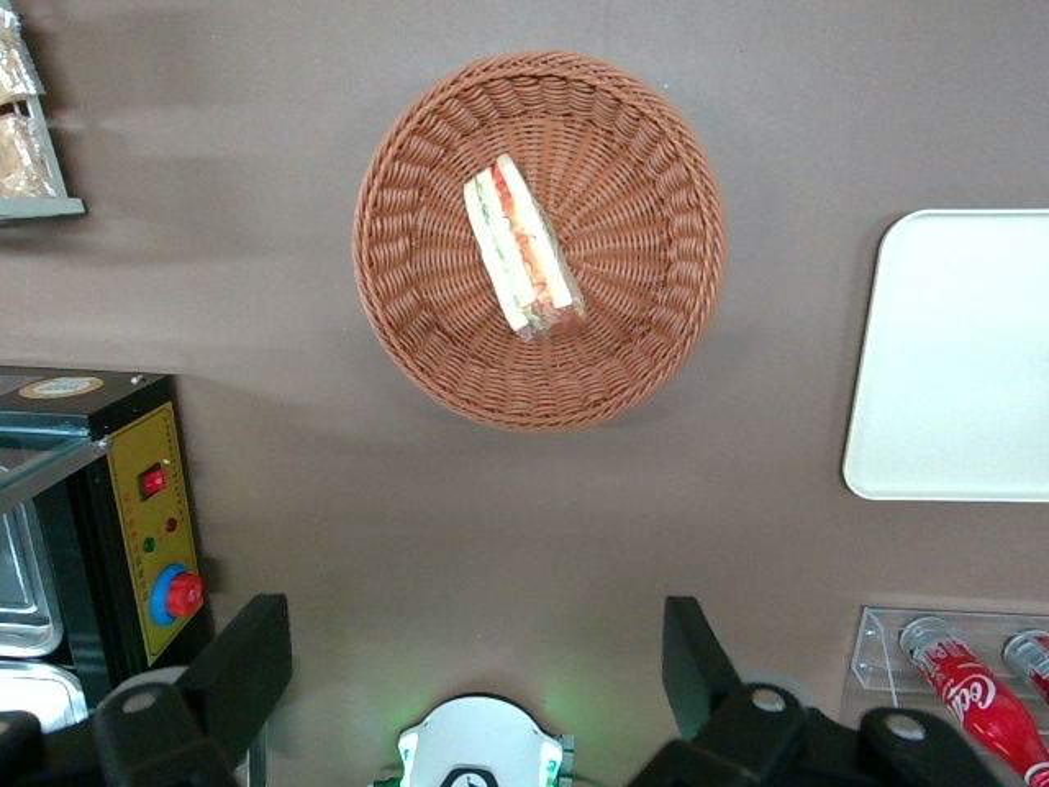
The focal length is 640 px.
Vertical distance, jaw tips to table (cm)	42.9
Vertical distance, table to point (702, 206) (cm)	5.9
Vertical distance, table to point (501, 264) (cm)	9.8
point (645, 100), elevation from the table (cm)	5.5
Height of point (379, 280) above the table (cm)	4.6
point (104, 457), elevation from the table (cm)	10.9
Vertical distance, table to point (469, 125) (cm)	2.0
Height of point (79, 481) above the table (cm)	12.9
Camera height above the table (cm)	56.6
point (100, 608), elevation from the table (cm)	13.1
